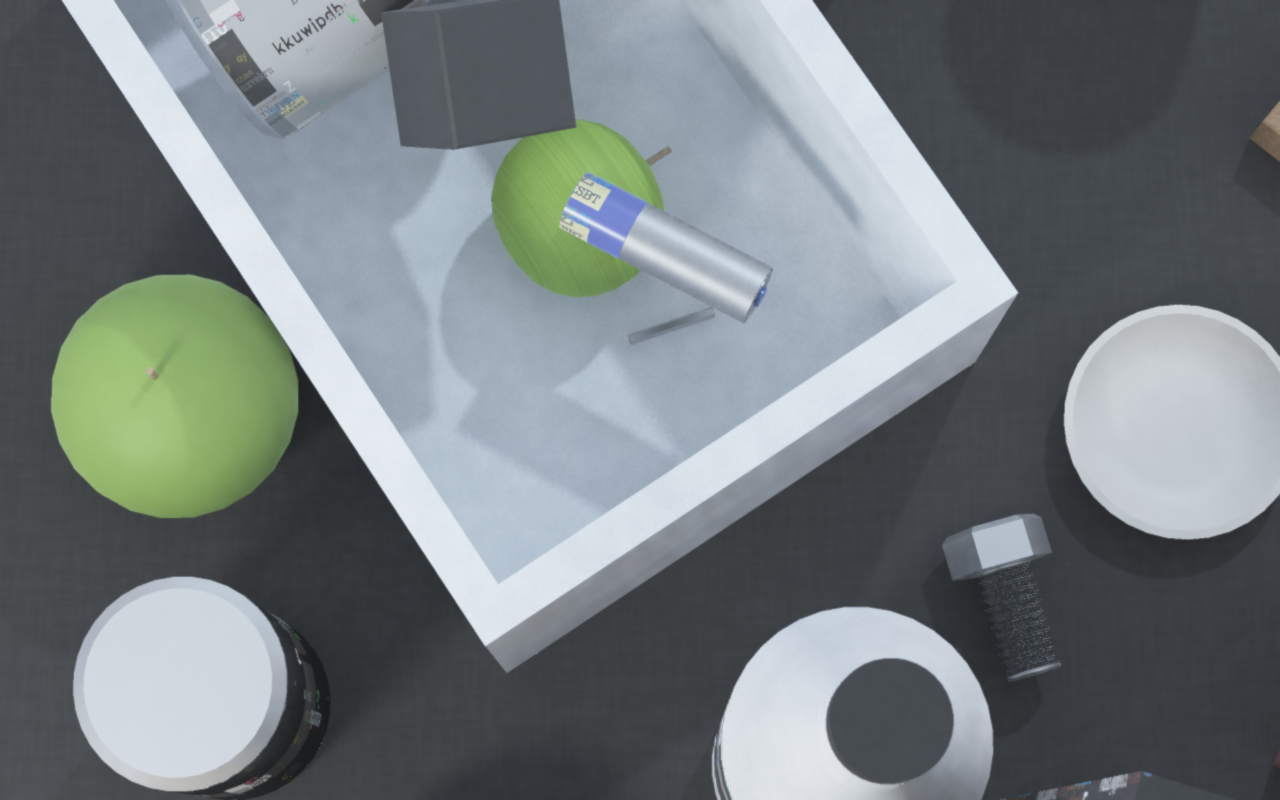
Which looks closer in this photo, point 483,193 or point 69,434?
point 69,434

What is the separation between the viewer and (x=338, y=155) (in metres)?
0.994

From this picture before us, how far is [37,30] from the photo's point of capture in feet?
3.301

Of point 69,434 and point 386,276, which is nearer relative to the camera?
point 69,434

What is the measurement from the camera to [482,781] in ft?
3.147

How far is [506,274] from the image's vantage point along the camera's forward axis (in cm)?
98.6

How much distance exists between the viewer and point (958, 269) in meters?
0.866

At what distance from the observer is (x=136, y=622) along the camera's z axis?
2.779ft

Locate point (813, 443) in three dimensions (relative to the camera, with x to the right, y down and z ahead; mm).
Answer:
(57, 14, 898)

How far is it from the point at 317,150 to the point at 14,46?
4.69 inches

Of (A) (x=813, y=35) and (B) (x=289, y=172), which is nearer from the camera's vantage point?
(A) (x=813, y=35)

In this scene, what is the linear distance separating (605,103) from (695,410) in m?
0.117

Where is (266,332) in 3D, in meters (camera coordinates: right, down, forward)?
(-0.126, -0.023, 0.931)

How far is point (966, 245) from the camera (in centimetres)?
86.7

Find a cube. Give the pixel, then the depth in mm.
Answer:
(478, 72), 869 mm

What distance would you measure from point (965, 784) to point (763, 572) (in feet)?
0.732

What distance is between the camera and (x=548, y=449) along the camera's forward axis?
0.976 metres

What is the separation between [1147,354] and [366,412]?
11.48 inches
